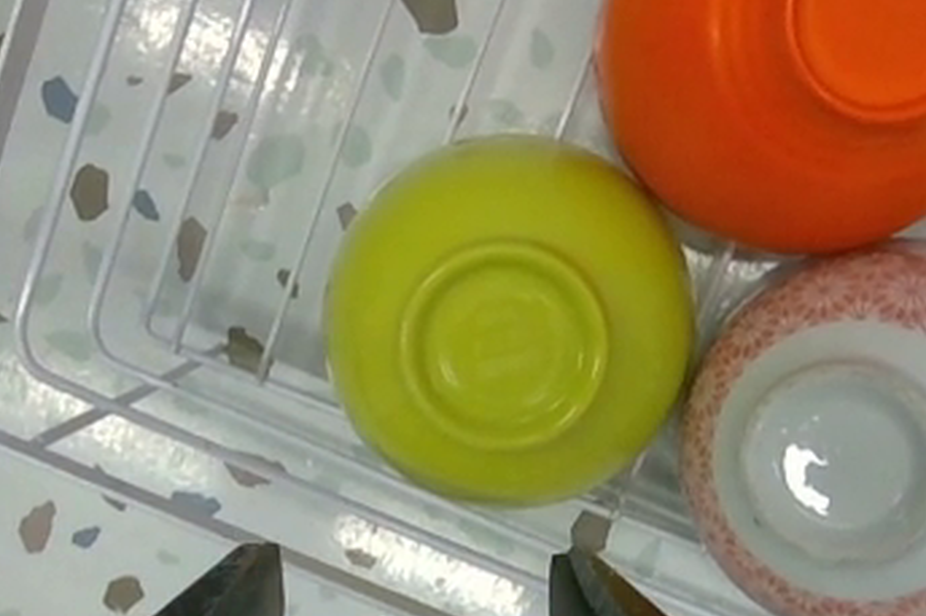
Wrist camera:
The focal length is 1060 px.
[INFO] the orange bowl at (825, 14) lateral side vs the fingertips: right
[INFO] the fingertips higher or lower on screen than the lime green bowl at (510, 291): lower
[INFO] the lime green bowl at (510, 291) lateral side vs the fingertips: right
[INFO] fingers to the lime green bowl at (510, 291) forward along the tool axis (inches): 5
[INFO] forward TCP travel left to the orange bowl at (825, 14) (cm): 14
